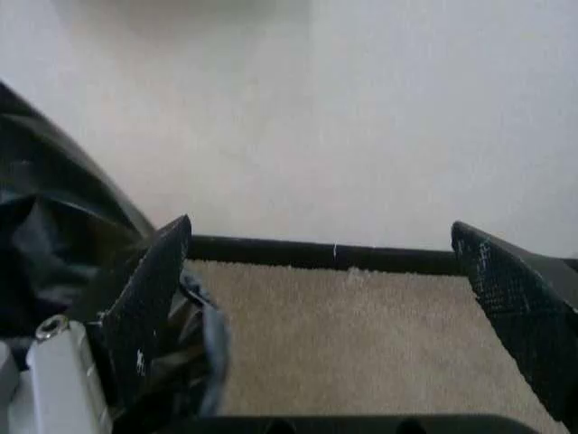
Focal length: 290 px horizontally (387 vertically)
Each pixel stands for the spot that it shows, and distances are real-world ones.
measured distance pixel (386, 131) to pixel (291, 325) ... 305 millimeters
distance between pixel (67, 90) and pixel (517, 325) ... 498 millimeters
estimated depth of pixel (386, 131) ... 402 millimeters
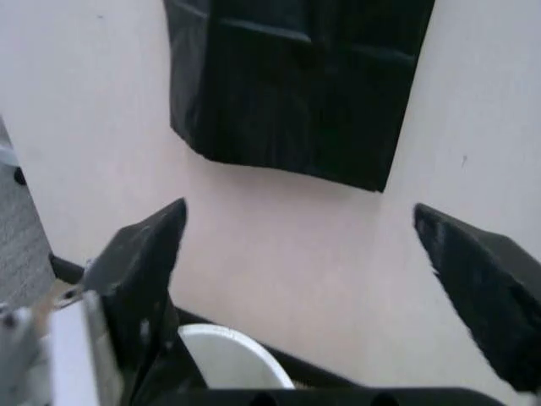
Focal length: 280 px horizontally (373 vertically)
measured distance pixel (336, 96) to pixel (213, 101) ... 137 millimeters
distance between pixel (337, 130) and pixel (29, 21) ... 489 millimeters
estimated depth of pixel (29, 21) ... 424 millimeters
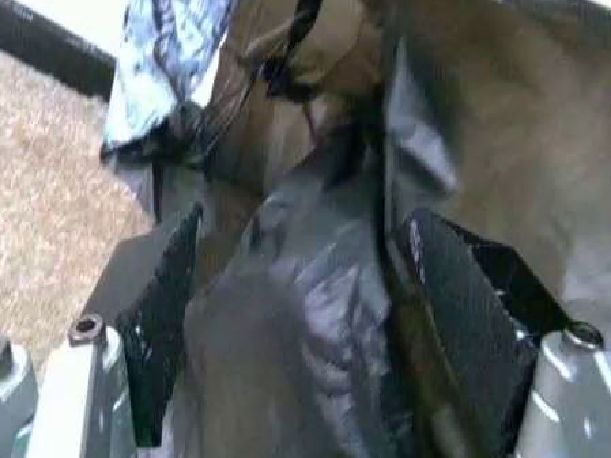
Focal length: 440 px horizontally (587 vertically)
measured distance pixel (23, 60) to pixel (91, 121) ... 83 millimeters
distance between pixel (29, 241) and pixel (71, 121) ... 111 millimeters
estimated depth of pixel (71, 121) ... 430 millimeters
